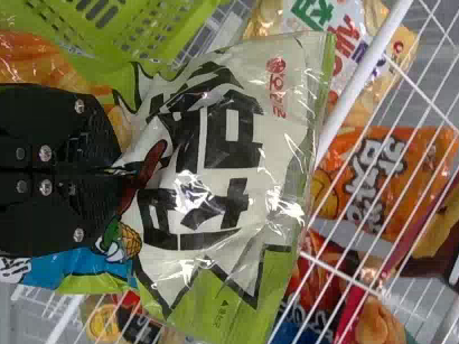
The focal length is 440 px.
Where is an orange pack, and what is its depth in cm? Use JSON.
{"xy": [420, 159], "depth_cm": 52.5}
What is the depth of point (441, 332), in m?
0.438
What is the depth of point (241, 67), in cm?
21.1
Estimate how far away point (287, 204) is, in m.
0.197
